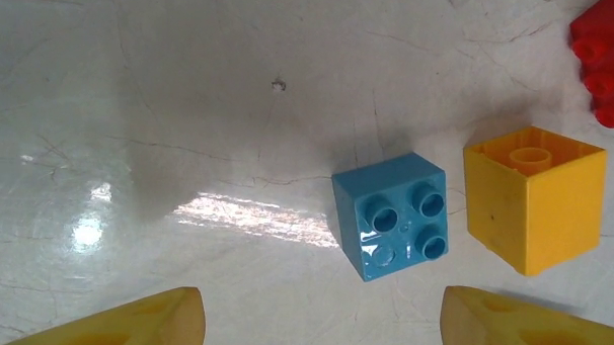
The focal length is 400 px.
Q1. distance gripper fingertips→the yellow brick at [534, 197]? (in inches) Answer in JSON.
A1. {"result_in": 3.0}

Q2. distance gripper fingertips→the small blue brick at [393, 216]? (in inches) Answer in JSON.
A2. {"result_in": 1.6}

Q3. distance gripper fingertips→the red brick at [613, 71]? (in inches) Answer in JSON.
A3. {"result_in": 5.2}

